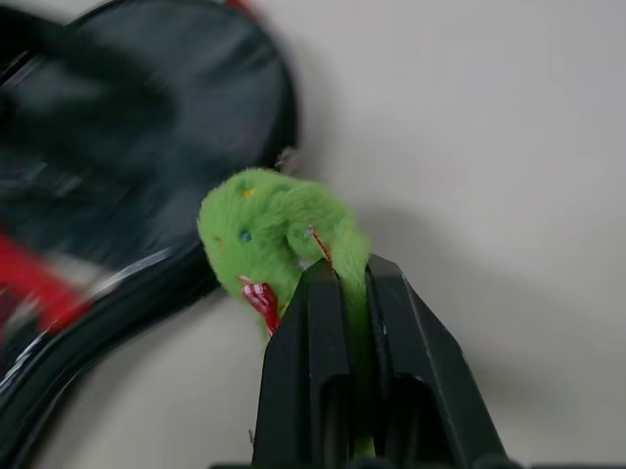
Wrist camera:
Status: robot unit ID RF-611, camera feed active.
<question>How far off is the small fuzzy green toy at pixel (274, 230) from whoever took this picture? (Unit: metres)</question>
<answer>0.098 m</answer>
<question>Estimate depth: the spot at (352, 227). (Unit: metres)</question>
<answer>0.096 m</answer>
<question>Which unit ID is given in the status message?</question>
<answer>The unit ID is RF-611.</answer>
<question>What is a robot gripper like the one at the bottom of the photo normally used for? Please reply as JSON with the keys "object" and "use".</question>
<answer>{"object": "robot gripper", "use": "grasping and moving things"}</answer>
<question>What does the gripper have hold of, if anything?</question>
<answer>A fuzzy green toy-like item</answer>
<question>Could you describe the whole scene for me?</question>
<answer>A dark two-jawed gripper reaches up from the bottom of the view, with a fuzzy green item with small red parts between its jaws. Behind it is a plain, pale surface. On the left is a blurry dark object with a rounded black edge and some red and white areas.</answer>
